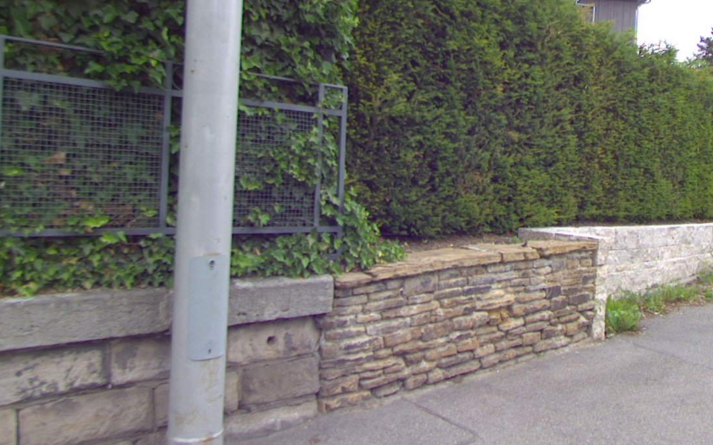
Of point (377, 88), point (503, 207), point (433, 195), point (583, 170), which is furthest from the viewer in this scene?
point (583, 170)

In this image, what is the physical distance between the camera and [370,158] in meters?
4.64

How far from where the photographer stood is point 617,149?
7.15m

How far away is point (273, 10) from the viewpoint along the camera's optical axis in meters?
3.55

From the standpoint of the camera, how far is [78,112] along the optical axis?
311cm

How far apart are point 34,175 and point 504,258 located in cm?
281

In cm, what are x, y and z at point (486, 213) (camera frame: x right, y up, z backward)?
(109, 8, -537)

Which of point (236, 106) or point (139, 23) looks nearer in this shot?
point (236, 106)

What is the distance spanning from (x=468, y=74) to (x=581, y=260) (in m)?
1.70

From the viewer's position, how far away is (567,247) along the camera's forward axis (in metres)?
4.83

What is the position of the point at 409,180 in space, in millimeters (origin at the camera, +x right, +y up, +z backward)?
(423, 311, -5036)

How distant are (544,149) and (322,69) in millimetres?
3009

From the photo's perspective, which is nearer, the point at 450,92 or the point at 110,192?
the point at 110,192

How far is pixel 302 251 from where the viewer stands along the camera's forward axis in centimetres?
358

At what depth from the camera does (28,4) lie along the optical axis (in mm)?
2989

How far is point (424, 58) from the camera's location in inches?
192

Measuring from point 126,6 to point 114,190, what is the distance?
84cm

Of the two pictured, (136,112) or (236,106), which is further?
(136,112)

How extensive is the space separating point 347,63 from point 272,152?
79 centimetres

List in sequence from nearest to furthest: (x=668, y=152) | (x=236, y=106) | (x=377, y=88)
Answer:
(x=236, y=106) < (x=377, y=88) < (x=668, y=152)

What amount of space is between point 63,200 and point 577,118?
5136mm

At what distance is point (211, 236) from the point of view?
3.39 meters

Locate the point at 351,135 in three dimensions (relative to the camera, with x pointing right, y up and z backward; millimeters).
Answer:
(-23, 581, -4523)
